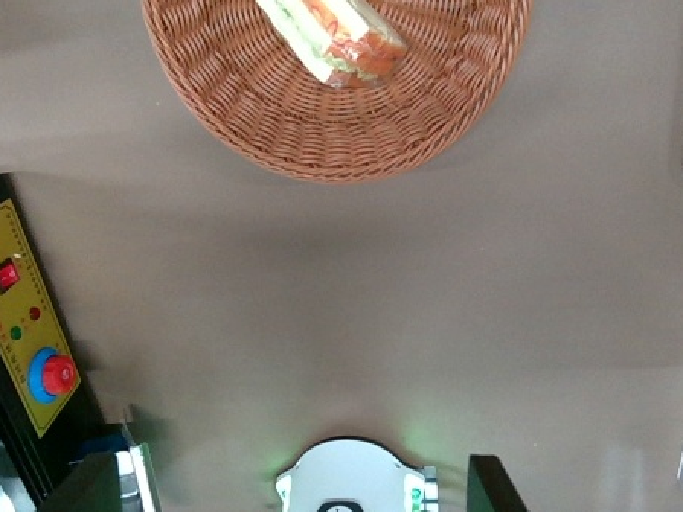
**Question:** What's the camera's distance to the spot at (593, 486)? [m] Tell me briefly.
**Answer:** 0.725 m, roughly.

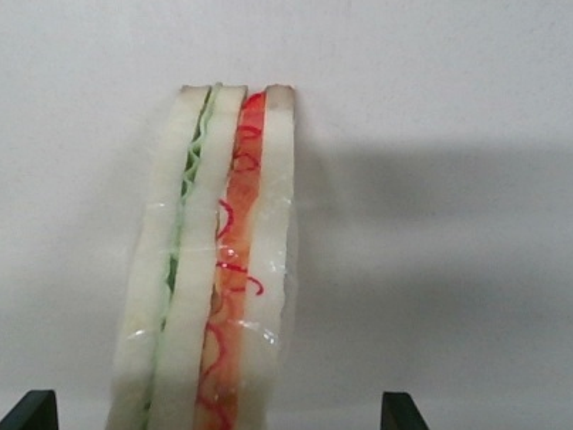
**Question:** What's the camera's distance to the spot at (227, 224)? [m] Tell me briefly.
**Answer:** 0.172 m, roughly.

